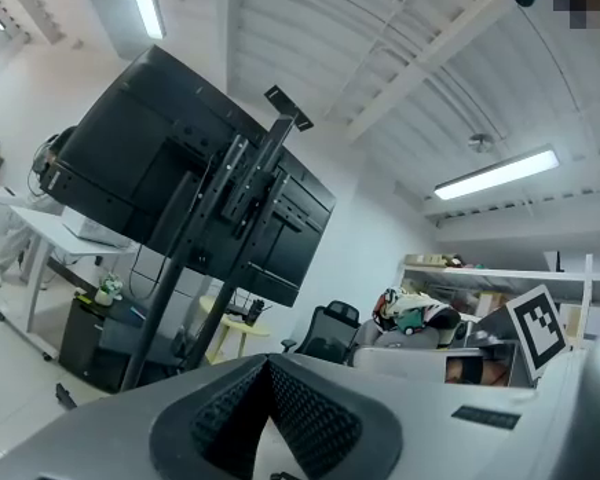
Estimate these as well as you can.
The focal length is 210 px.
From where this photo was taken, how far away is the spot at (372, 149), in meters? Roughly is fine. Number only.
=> 2.57
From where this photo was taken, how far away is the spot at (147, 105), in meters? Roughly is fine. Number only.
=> 0.55
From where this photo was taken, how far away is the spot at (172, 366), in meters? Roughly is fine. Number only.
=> 0.64
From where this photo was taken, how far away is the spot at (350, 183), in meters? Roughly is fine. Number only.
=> 2.44
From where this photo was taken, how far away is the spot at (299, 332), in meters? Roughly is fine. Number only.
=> 2.11
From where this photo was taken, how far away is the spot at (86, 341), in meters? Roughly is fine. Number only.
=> 0.73
